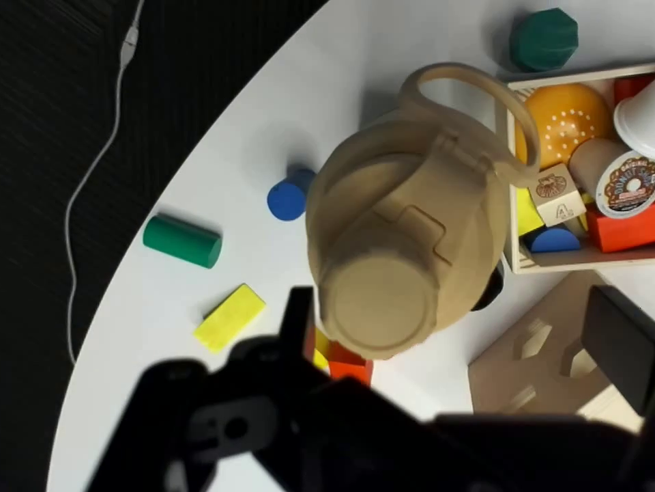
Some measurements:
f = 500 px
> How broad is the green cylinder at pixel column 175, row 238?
2.9 centimeters.
